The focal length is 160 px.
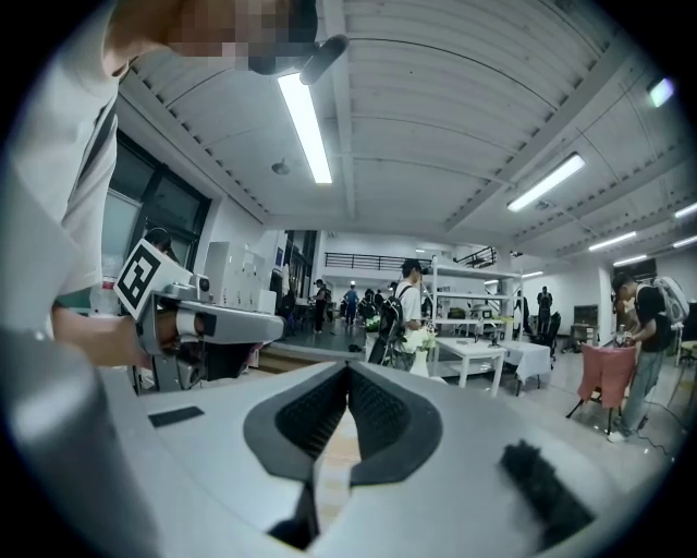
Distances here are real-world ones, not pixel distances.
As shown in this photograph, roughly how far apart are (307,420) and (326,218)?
335.6 centimetres

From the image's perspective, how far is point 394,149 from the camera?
1.55 m

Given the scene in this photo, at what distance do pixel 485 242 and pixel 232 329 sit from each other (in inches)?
164.26

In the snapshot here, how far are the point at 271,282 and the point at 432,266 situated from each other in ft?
10.18

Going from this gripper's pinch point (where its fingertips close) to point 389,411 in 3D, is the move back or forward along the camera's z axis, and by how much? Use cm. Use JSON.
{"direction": "back", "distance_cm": 4.4}

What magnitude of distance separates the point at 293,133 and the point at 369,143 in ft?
2.75

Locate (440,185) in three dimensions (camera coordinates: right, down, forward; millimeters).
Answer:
(1290, -1376, 2015)

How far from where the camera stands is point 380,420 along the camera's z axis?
0.222 feet

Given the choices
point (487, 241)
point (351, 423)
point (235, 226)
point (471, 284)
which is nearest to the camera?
point (351, 423)

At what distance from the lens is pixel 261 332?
0.449 ft

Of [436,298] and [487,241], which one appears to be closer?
[436,298]

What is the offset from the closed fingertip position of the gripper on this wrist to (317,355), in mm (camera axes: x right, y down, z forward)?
(-595, 1277, 2612)

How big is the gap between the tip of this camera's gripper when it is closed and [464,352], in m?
1.92

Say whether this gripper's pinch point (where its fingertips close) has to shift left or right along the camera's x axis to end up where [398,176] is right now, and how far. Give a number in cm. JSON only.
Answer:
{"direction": "right", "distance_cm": 64.0}

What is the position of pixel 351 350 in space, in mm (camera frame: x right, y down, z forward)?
(-6, 1334, 2993)

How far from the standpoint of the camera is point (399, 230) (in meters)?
3.03

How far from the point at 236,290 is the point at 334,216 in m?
2.19

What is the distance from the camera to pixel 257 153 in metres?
1.58

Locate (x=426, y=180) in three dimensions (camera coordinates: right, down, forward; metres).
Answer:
(1.044, -1.401, 1.966)

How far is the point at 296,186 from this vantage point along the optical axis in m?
2.30

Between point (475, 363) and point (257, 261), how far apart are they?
4322 millimetres

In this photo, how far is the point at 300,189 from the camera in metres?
2.36

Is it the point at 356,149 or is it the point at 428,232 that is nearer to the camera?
the point at 356,149

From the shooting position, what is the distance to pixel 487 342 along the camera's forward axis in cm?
179.5

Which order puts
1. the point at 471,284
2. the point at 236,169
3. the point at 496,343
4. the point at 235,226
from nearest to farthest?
the point at 496,343, the point at 236,169, the point at 235,226, the point at 471,284

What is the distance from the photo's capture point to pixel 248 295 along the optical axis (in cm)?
232.8

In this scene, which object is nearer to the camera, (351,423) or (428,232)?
(351,423)
